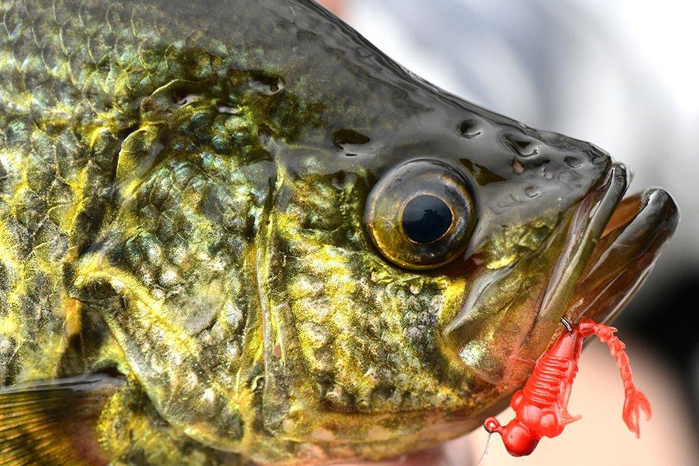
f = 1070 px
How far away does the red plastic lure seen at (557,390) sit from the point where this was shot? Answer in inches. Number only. 7.4
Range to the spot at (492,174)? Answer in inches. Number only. 7.5
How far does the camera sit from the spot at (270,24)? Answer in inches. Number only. 7.7
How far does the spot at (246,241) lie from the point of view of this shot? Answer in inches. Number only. 7.6
